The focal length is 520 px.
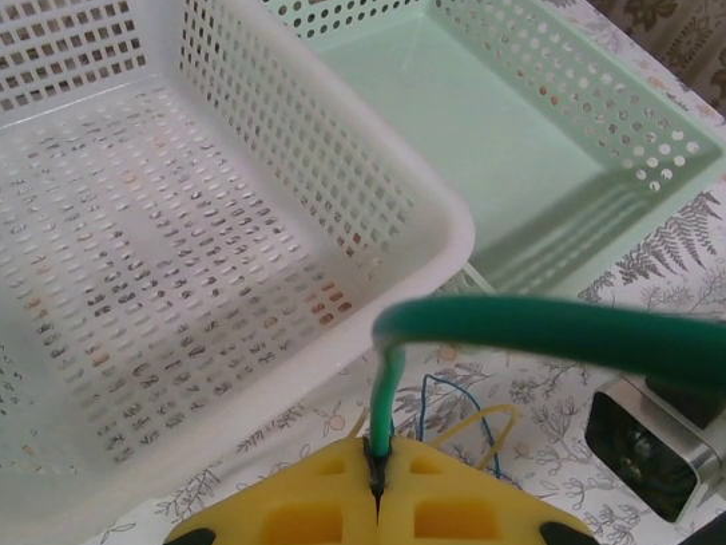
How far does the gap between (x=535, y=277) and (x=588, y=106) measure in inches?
6.86

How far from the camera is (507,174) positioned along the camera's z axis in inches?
17.56

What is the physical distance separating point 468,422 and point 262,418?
6.39 inches

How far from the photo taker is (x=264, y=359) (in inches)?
12.92

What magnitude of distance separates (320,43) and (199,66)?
128 mm

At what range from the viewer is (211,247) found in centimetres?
36.0

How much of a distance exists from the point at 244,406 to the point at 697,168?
0.38m

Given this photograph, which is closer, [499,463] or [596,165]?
[499,463]

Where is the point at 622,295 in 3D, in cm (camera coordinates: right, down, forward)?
(20.2, 1.8, 40.1)

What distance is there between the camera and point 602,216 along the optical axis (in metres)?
0.44

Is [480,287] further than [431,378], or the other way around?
[431,378]

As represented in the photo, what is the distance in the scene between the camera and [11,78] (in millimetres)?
376

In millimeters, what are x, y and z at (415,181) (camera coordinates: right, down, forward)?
(29, -51, 291)

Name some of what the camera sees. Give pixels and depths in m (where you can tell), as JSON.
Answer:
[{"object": "white perforated plastic basket", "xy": [437, 243], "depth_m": 0.278}, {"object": "dark green cable", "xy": [562, 334]}]

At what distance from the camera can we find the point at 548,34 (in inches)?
17.75

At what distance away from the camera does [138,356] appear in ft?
1.04

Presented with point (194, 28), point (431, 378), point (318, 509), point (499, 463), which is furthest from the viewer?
point (194, 28)

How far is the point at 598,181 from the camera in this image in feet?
1.50
